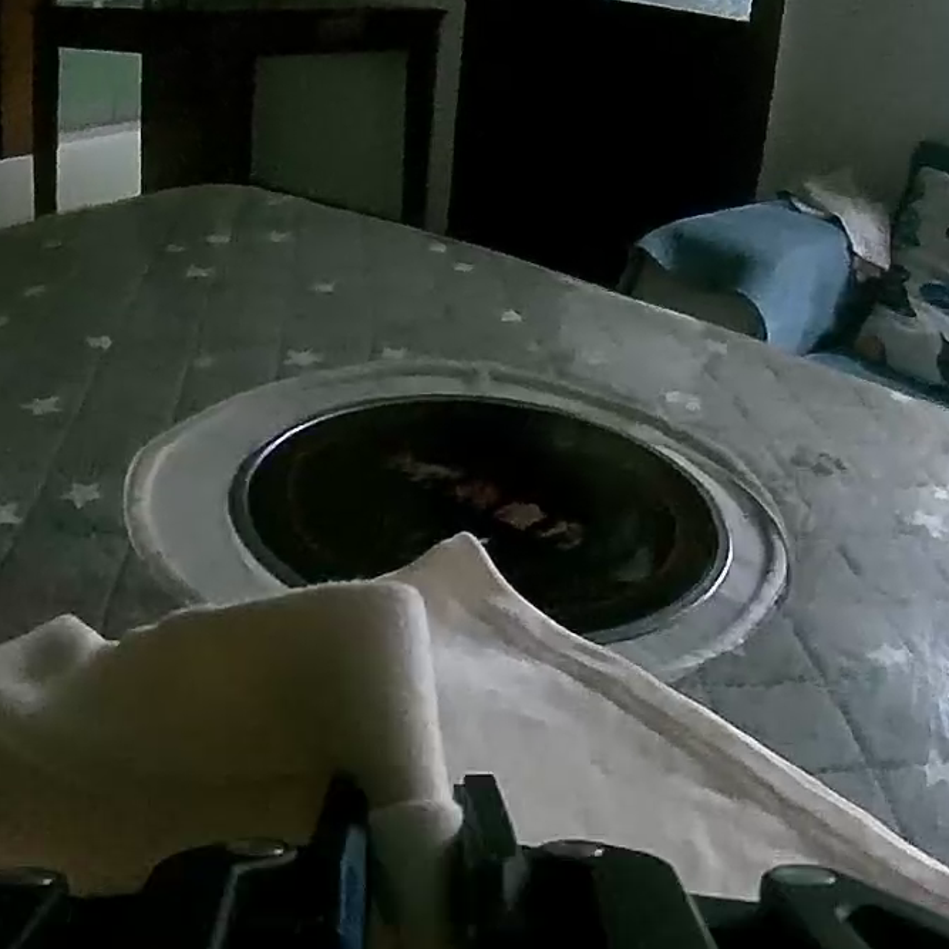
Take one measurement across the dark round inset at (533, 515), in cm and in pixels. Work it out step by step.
Physical span ≈ 23.5 cm
Edges: (246, 463), (729, 551)
Apparent span = √((729 − 246)² + (551 − 463)²) = 491 px
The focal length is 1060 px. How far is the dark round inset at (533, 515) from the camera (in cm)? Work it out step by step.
Depth = focal length × physical span ÷ apparent span = 1060 × 23.5 ÷ 491 = 50.7 cm
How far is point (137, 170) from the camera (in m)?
3.725
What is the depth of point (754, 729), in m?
0.361
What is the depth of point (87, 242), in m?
0.798
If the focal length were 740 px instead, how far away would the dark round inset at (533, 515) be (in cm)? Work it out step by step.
Depth = focal length × physical span ÷ apparent span = 740 × 23.5 ÷ 491 = 35.4 cm
